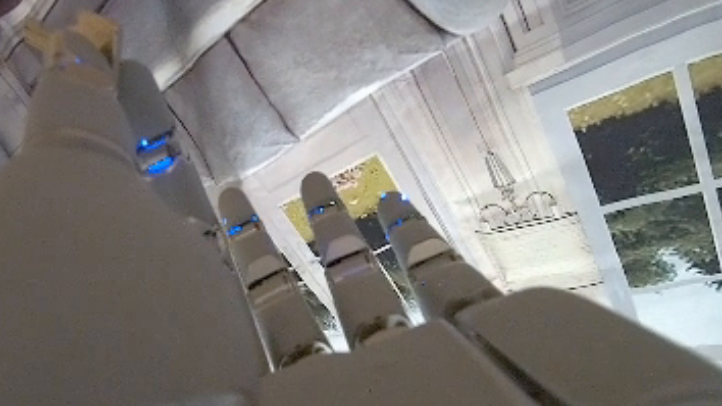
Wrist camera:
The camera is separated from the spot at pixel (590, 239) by 62.4 centimetres.
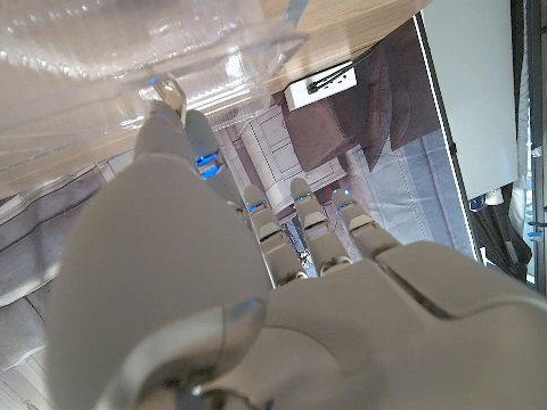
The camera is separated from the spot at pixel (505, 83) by 141.8 centimetres.
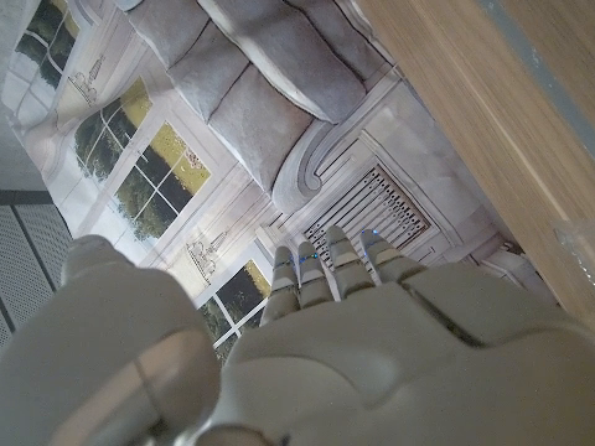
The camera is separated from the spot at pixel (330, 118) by 54.3 centimetres.
